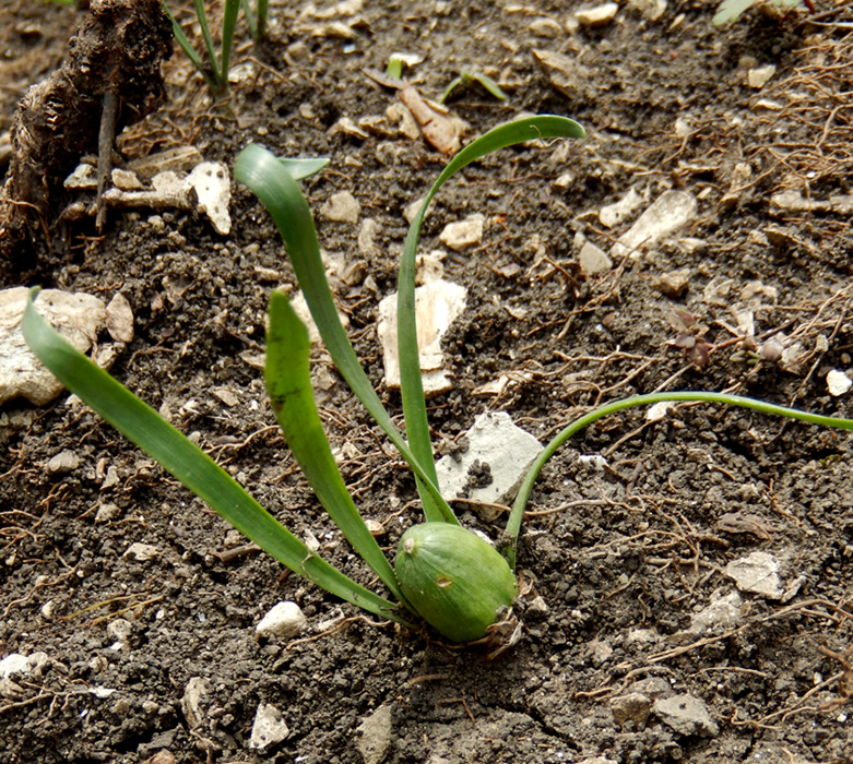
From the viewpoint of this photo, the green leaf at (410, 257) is 191 mm away.
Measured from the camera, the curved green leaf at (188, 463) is 172 mm away.
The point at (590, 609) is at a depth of 193 mm.
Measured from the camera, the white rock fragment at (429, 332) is 224 mm away.
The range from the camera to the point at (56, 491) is 212 mm.
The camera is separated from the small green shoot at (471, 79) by 261 mm.
